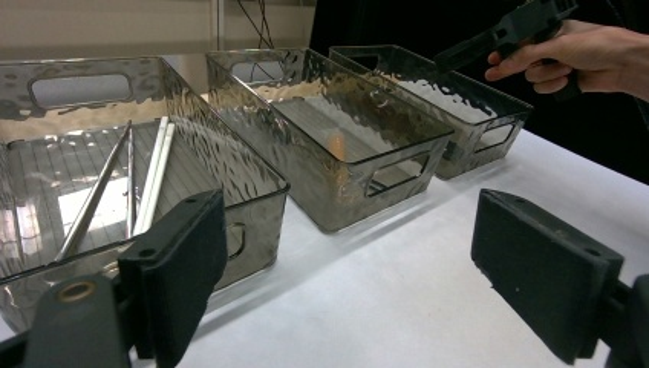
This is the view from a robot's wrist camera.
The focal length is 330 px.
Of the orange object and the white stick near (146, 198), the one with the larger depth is the orange object.
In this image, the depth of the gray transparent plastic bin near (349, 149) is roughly 415 millimeters.
